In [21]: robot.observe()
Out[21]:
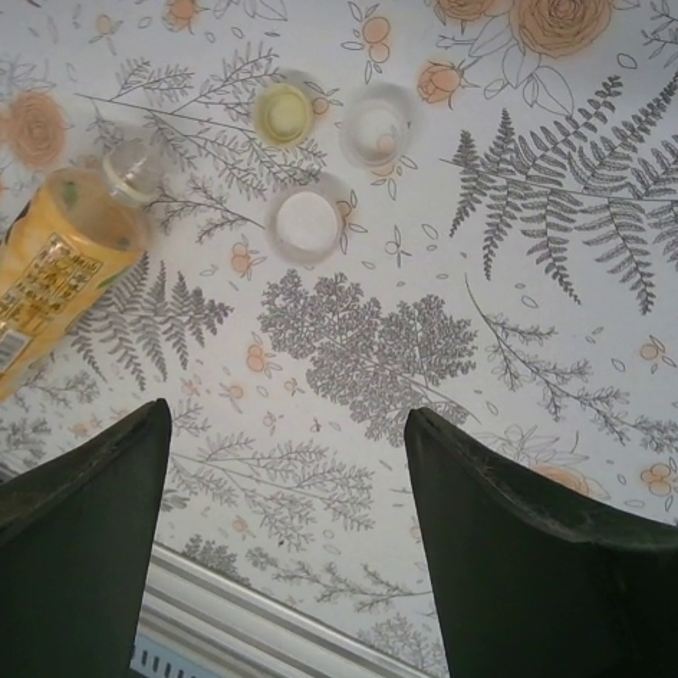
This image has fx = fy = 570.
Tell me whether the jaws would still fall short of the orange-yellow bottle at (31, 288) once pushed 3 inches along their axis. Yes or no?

yes

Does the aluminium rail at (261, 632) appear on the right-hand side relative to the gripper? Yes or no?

no

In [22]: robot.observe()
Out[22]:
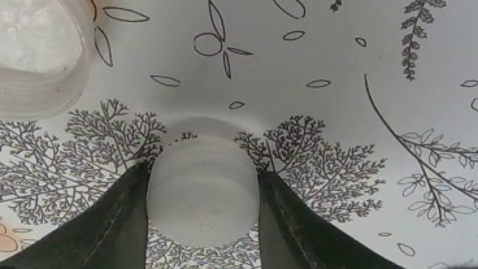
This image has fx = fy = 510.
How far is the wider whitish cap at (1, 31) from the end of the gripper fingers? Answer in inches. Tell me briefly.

2.7 inches away.

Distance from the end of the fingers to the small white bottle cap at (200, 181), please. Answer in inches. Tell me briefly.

Estimated at 0.6 inches.

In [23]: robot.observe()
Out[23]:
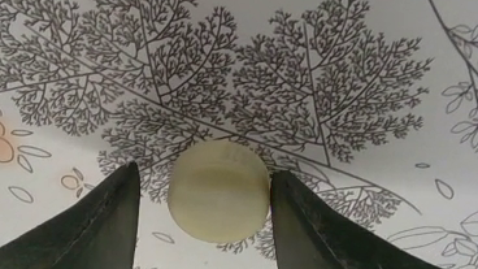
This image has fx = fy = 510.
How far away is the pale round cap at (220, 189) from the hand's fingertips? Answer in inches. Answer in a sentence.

That's about 0.5 inches.

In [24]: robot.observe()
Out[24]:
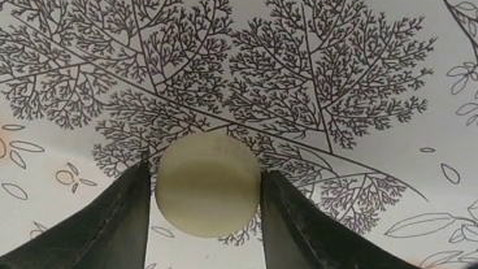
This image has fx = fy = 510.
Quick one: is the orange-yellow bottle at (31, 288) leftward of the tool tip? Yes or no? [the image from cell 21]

yes

